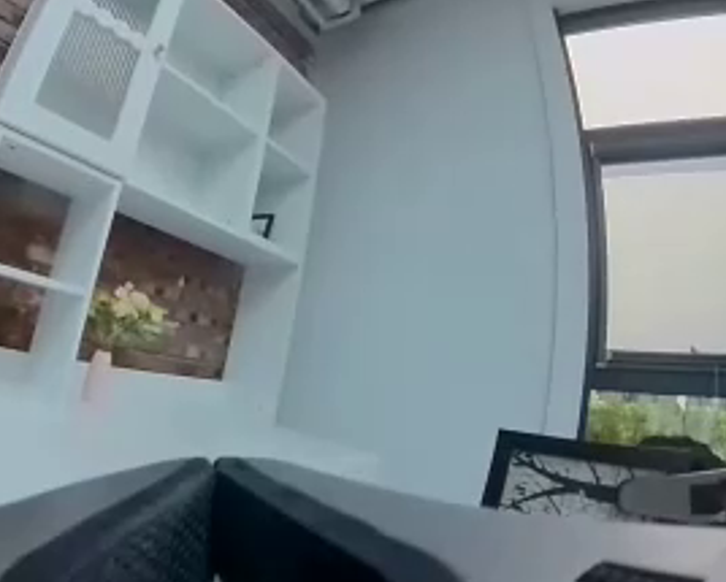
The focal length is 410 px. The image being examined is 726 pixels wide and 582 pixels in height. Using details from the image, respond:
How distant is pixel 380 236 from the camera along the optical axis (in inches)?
62.83

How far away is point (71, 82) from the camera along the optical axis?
57.9 cm

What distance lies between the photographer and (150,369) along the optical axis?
3.786 feet

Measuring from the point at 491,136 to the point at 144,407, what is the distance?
57.14 inches

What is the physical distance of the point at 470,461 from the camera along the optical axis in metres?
1.294

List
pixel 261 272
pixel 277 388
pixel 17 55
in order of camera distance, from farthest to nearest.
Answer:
pixel 261 272 > pixel 277 388 > pixel 17 55

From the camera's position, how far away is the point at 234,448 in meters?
0.789

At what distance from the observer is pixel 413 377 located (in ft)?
4.689

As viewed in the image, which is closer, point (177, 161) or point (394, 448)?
point (177, 161)

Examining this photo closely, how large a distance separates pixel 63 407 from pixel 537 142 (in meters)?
1.600

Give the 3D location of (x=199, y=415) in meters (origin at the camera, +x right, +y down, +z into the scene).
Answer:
(-0.419, 0.348, 1.020)

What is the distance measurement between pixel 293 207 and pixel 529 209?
78.4 centimetres

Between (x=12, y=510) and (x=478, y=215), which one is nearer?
(x=12, y=510)

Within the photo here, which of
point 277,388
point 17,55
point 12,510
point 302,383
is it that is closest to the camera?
point 12,510

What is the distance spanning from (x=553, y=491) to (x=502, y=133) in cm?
140.3

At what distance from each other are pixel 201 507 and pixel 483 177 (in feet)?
5.018

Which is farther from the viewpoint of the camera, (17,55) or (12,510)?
(17,55)

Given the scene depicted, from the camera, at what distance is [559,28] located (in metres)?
1.700

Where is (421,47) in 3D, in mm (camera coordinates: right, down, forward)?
(315, -1053, 1696)

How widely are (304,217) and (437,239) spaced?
1.591 feet

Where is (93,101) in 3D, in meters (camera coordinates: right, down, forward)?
(-0.509, -0.381, 0.626)

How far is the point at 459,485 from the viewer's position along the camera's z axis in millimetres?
1288

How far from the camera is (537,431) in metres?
1.240
